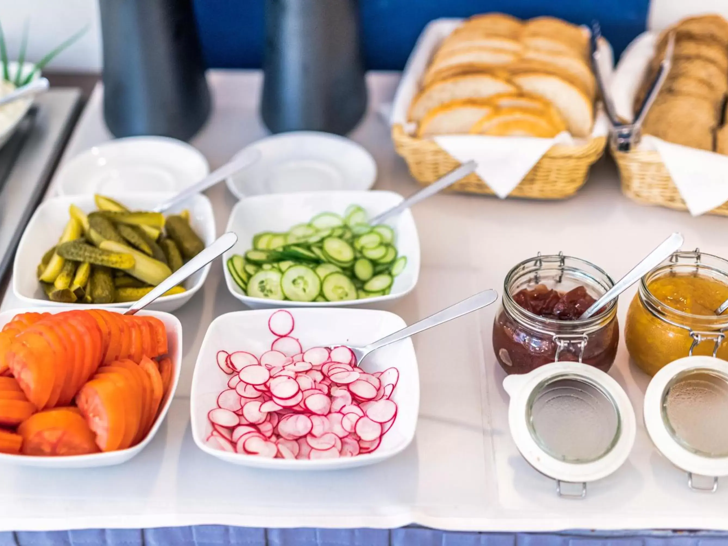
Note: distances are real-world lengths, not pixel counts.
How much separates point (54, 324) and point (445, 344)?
0.52 m

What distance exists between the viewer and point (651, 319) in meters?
0.91

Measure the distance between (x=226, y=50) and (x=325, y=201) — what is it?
656 millimetres

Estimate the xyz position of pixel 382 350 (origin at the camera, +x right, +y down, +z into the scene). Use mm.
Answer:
(24, 102, 952)

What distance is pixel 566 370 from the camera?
85cm

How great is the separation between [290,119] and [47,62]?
2.28 ft

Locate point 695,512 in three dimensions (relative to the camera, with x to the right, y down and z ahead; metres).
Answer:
(0.38, 0.27, 0.83)

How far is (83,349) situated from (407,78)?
829 millimetres

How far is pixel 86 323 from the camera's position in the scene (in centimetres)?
85

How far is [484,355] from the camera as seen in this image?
1022mm

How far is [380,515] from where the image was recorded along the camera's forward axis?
83 centimetres

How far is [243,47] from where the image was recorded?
65.4 inches

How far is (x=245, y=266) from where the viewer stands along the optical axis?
109cm

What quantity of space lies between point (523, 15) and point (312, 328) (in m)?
0.97

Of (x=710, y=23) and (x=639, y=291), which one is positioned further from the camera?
(x=710, y=23)

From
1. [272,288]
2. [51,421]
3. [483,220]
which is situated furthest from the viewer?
[483,220]

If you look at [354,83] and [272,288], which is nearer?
[272,288]

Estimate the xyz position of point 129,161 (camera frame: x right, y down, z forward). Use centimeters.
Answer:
(-45, -22, 139)

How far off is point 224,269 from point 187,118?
1.70ft

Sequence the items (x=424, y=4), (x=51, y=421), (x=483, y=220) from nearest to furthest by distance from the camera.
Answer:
(x=51, y=421)
(x=483, y=220)
(x=424, y=4)

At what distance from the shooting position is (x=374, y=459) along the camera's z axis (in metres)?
0.80

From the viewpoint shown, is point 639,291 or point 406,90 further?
point 406,90

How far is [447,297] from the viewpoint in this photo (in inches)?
43.9
